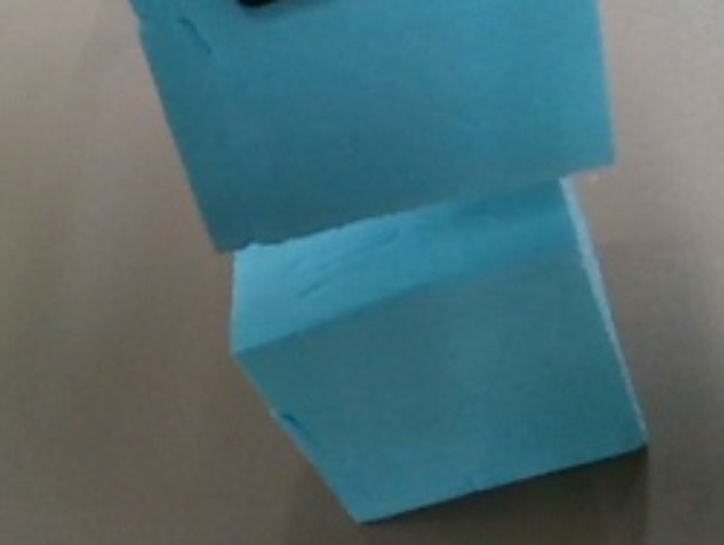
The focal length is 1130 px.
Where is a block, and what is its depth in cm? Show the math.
Position in the image: (430, 349)
Edges: (264, 397), (608, 304)
Size in pixels = √((608 - 264)² + (397 - 304)²) = 356 px
Real size ≈ 6.4 cm
Distance from the camera = focal length × real size / size in pixels = 1130 × 6.4 / 356 = 20.3 cm
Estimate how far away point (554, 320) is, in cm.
19.7
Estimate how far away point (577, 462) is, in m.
0.226
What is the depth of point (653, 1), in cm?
31.3
